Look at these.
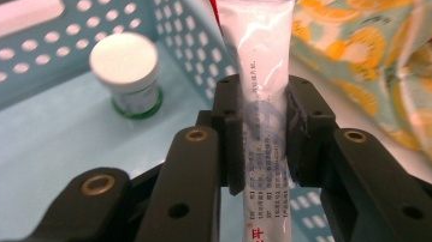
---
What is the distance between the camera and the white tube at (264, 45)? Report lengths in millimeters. 91 millimeters
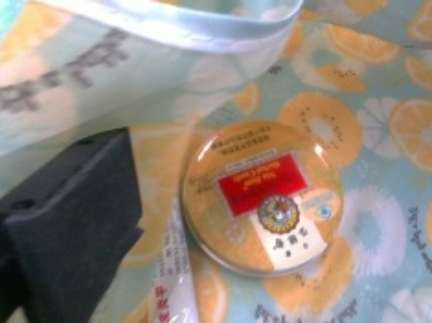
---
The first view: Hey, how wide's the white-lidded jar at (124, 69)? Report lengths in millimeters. 36 millimeters
